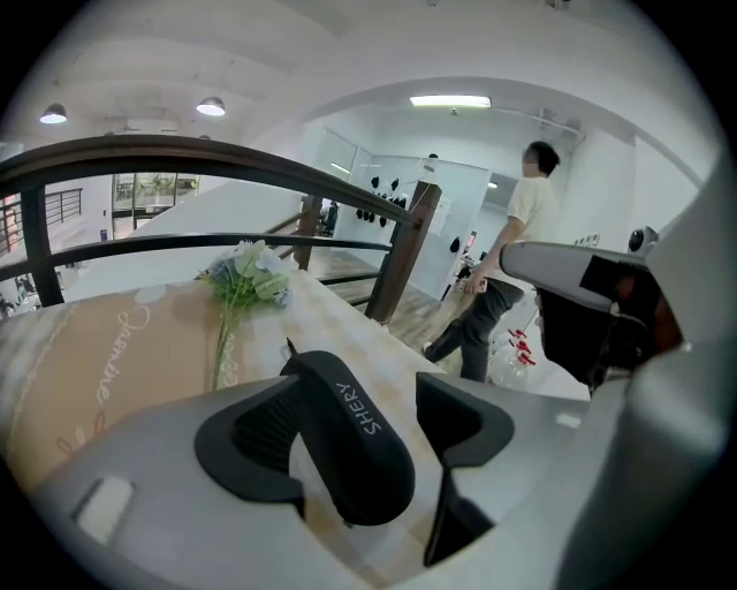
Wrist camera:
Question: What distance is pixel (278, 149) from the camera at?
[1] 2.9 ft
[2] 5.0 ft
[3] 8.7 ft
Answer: 3

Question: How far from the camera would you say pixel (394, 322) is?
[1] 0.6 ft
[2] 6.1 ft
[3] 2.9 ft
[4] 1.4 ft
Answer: 2

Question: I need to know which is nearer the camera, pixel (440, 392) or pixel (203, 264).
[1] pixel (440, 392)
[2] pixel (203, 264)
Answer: 1

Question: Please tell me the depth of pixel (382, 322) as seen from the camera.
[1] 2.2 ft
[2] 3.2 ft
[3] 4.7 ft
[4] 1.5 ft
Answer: 3

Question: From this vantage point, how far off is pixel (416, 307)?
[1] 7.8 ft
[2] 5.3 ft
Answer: 1

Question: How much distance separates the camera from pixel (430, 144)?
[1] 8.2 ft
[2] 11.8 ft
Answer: 1

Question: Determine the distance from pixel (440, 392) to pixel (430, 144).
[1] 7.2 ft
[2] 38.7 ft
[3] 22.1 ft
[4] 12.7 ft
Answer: 4

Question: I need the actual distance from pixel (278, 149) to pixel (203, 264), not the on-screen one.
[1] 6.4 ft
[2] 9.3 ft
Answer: 2

